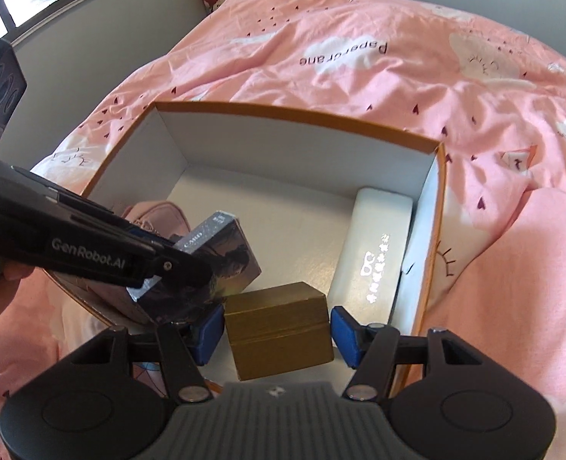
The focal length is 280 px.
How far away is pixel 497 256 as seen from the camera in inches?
7.94

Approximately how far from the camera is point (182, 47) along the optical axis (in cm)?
67.1

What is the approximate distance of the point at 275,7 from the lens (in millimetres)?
626

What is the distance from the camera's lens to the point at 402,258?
0.220 m

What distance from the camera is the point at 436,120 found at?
30.6cm

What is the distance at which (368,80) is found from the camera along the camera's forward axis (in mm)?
381

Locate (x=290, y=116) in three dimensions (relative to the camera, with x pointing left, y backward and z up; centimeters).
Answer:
(-0.6, -22.2, 9.8)

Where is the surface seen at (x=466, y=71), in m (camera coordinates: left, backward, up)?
(-0.323, -0.338, 0.280)

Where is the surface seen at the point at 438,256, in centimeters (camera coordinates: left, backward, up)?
(-14.6, -22.6, -2.4)

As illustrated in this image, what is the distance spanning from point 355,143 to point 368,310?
0.455 feet

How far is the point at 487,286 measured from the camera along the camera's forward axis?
0.648ft

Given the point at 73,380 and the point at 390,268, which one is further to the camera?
the point at 390,268

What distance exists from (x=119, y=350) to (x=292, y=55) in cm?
58.4

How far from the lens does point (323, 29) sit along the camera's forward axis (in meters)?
0.461

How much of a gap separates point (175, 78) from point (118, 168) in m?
0.413

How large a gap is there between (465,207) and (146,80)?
69.5cm

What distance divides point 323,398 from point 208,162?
13.20 inches

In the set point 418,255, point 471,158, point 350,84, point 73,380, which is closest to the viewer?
point 73,380

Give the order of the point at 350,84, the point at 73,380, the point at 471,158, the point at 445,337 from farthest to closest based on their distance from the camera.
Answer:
the point at 350,84
the point at 471,158
the point at 445,337
the point at 73,380

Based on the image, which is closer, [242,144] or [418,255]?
[418,255]

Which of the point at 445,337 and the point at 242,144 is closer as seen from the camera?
the point at 445,337

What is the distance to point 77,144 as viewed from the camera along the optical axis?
0.405 metres

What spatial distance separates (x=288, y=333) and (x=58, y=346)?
36.2 centimetres
